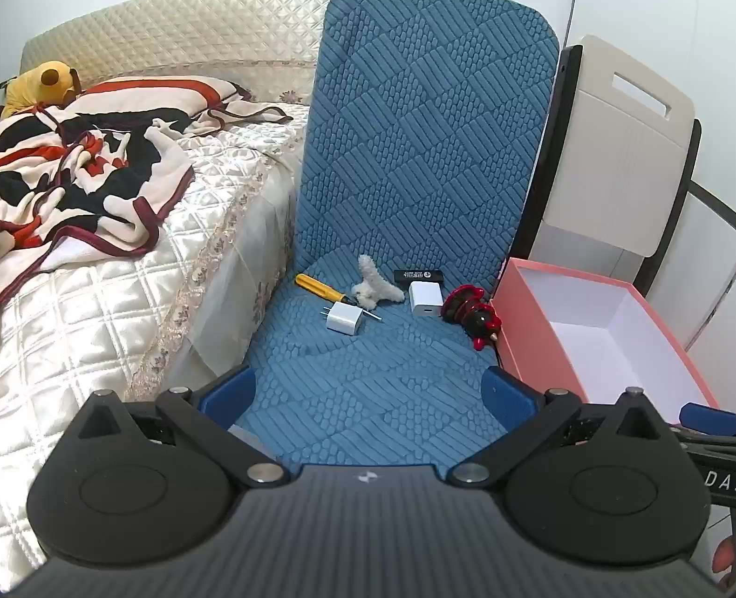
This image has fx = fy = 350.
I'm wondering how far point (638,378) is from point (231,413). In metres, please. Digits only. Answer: 0.692
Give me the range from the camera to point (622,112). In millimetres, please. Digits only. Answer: 416
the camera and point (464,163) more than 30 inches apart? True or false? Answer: false
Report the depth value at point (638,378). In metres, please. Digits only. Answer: 0.504
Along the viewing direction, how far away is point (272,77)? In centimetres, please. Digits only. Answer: 106.3
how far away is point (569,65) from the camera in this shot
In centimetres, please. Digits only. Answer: 39.6
